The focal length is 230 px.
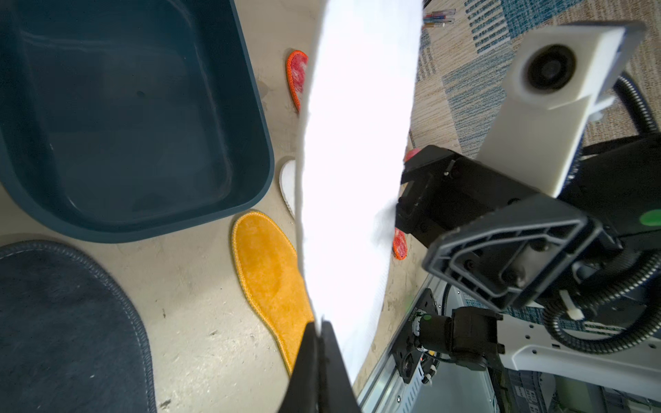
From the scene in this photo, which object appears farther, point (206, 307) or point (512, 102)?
point (206, 307)

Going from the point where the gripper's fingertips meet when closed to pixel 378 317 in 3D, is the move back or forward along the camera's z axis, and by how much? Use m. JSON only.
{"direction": "forward", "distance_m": 0.019}

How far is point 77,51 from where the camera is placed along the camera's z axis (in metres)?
0.18

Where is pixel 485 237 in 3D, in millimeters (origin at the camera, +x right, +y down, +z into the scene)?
(79, 17, 109)

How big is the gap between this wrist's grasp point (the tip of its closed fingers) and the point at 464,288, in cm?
8.0

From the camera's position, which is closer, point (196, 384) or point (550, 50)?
point (550, 50)

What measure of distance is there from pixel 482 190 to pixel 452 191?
1.8cm

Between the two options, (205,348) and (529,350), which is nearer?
(205,348)

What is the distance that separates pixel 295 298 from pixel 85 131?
0.25 m

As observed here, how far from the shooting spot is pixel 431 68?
1.991 ft

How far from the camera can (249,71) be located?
8.93 inches

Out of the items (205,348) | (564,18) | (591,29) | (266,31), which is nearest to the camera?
(591,29)

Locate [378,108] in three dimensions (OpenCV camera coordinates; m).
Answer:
(0.018, -0.027, 0.071)

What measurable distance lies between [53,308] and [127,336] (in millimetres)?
48

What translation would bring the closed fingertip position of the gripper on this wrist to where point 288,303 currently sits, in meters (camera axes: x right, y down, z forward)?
(-0.038, 0.064, 0.181)

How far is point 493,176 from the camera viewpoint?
0.488 ft

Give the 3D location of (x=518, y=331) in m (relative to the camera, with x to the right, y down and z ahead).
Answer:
(0.308, 0.189, 0.356)

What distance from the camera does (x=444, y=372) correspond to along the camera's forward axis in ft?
1.73

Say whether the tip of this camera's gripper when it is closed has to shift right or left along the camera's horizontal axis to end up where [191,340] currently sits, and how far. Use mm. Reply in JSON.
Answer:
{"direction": "left", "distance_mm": 115}

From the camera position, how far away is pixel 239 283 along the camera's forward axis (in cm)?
24.4

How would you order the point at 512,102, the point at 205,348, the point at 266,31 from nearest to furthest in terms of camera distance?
the point at 512,102 → the point at 205,348 → the point at 266,31

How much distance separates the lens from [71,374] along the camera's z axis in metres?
0.15

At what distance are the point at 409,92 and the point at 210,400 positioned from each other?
0.905ft

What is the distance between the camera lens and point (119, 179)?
0.621 ft

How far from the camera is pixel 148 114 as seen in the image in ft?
0.69

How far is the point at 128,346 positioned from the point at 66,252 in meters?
0.08

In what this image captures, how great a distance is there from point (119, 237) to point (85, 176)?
0.08 meters
